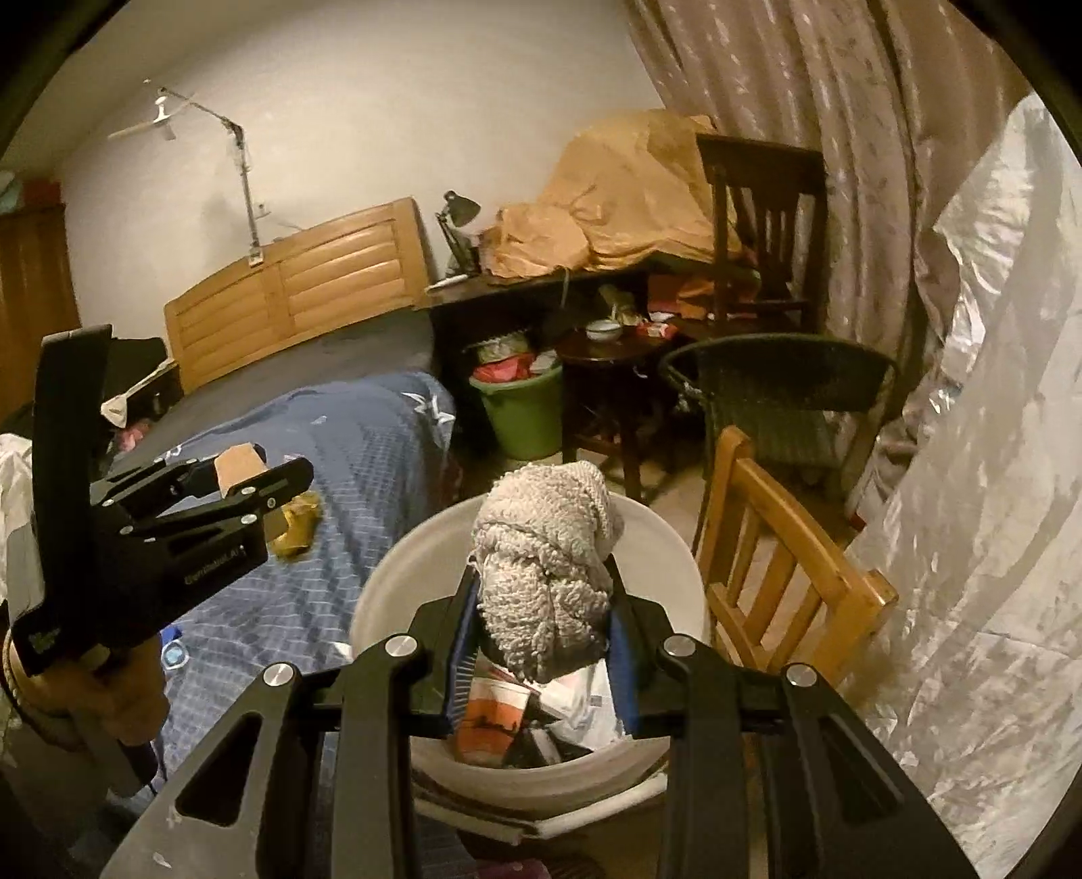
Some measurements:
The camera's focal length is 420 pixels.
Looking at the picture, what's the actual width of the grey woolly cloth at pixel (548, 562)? Approx. 3.2 cm
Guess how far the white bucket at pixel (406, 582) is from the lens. Approx. 32.5 cm
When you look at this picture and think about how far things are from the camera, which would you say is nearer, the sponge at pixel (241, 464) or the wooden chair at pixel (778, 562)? The sponge
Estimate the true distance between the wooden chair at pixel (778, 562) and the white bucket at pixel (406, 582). Approx. 33.5 cm
